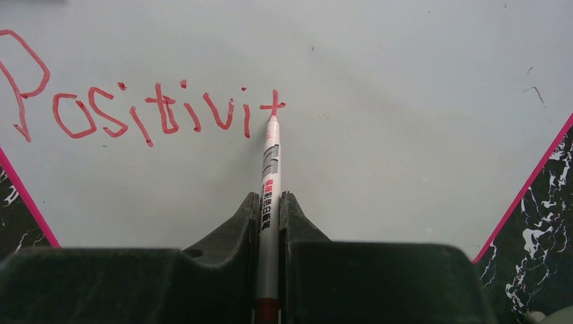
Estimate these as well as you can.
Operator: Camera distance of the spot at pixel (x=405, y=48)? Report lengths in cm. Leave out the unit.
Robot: 18.0
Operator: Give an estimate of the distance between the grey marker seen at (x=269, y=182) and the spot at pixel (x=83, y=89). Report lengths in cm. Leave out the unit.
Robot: 13.1
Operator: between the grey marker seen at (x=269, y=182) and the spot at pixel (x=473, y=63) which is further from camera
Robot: spot at pixel (x=473, y=63)
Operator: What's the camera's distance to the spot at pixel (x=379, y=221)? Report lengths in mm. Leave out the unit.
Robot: 271
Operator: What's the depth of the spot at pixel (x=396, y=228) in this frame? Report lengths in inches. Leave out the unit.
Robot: 11.0
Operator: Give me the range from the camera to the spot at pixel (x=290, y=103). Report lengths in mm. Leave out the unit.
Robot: 194
